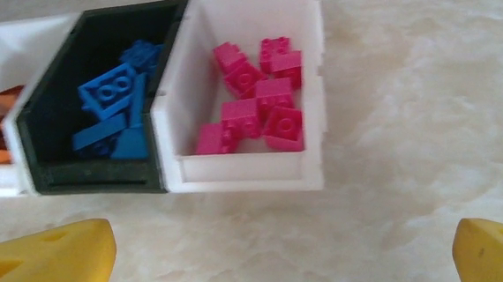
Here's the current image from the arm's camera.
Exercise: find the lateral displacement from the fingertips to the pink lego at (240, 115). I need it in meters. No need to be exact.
From here, 0.04 m left.

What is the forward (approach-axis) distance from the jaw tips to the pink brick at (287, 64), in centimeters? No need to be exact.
24 cm along the approach axis.

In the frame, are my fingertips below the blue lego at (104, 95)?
Yes.

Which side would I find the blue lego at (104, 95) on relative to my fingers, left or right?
The blue lego at (104, 95)? left.

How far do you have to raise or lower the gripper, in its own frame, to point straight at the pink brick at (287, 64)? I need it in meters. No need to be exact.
Go 0.03 m down.

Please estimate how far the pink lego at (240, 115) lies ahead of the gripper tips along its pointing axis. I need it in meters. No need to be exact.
0.19 m ahead.

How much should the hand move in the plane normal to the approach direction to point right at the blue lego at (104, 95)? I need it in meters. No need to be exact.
Move the gripper 0.16 m left and 0.06 m down.

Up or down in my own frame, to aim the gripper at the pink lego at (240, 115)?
It's down.

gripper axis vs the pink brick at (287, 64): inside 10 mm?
no

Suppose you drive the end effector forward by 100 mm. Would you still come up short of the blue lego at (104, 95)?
yes

